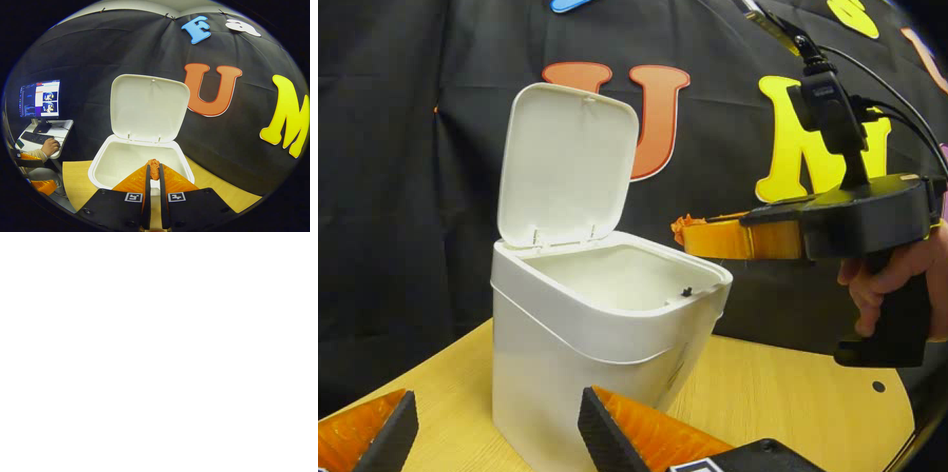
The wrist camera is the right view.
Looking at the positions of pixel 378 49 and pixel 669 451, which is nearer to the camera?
pixel 669 451

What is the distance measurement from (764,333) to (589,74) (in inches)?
29.23

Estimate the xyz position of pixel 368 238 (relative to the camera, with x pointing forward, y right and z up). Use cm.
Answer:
(57.7, -57.7, 0.2)

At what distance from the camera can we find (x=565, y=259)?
14.92 inches

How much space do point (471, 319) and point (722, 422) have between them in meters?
0.699

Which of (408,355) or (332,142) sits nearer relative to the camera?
(332,142)

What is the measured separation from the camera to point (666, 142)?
0.667 meters

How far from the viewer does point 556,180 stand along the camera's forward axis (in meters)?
0.349

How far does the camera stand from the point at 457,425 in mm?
328

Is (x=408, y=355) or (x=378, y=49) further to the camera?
(x=408, y=355)

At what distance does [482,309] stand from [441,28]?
870mm

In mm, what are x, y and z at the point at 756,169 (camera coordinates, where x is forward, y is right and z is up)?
(643, 259, 149)

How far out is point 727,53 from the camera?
23.83 inches

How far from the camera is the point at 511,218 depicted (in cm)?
31.9

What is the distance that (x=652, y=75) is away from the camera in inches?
25.33

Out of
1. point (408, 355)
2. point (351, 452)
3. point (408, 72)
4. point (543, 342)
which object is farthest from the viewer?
point (408, 355)

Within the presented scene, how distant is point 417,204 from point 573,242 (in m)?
0.513

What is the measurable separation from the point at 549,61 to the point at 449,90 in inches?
10.16

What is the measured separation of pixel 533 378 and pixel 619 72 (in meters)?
0.670

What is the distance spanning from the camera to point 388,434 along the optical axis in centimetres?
7.1

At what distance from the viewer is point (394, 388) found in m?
0.339

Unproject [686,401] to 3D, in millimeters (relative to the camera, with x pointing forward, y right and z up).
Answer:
(502, 111, -300)

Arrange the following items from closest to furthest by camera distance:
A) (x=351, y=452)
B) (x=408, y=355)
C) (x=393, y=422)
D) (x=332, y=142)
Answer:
(x=351, y=452) → (x=393, y=422) → (x=332, y=142) → (x=408, y=355)
